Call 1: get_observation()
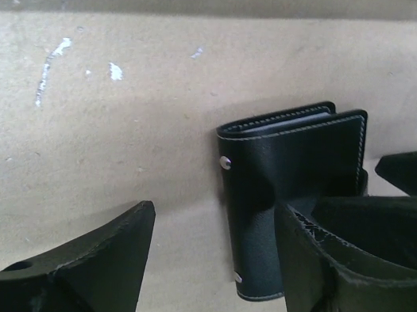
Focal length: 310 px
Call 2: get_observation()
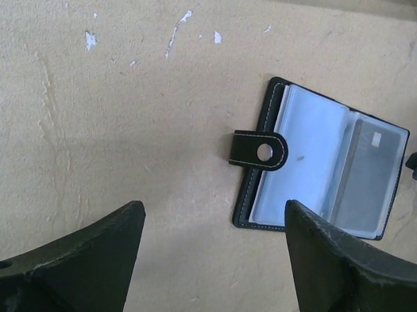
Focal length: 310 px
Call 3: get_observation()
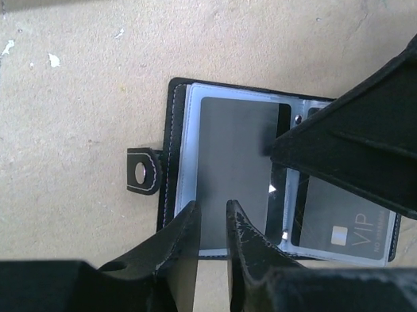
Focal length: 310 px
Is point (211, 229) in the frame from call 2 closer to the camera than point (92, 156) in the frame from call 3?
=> no
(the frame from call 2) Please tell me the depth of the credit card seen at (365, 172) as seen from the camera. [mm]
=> 236
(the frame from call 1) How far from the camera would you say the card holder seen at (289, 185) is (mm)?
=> 155
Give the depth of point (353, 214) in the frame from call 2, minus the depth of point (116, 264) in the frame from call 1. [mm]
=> 140
